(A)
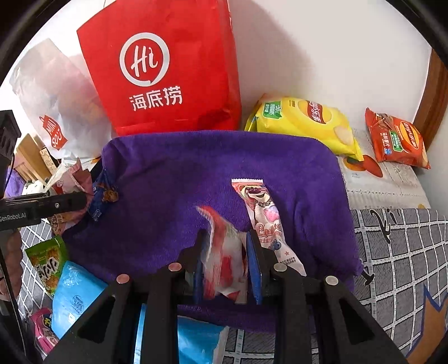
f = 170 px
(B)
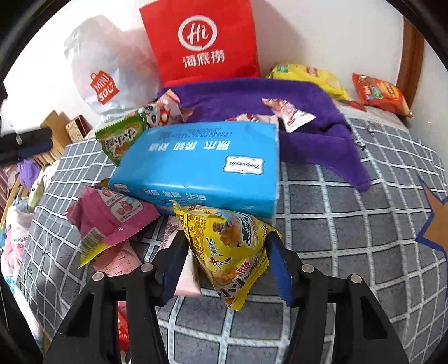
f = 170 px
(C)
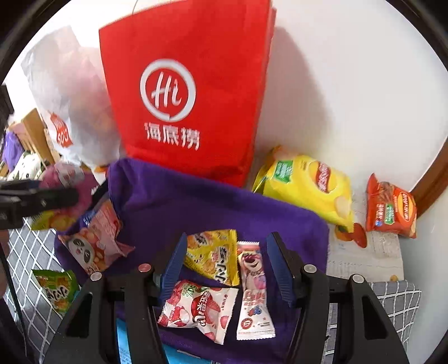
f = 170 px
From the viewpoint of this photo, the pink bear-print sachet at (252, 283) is 16.5 centimeters away.
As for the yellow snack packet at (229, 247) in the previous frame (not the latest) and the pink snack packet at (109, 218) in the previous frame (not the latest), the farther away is the pink snack packet.
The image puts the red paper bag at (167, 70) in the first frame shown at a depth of 17.3 centimeters.
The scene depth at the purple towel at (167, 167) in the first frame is 23.1 centimeters.
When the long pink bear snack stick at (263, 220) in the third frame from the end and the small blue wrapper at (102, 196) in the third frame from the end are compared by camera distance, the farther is the small blue wrapper.
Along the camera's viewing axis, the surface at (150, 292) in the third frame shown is 6.0 centimeters out.
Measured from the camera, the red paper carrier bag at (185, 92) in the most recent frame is 17.2 centimeters away.
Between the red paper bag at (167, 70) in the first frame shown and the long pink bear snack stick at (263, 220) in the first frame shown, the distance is 21.3 centimeters.
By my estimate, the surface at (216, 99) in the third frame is 16.8 centimeters from the camera.
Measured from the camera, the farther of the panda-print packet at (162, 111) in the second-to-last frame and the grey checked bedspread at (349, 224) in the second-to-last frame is the panda-print packet.
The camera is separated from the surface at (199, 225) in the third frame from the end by 17.3 centimeters.
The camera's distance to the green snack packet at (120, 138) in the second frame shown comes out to 17.2 centimeters.
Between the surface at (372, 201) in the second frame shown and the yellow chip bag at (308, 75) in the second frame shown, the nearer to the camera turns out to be the surface at (372, 201) in the second frame shown.
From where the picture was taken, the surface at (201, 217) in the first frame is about 17.9 centimeters away.
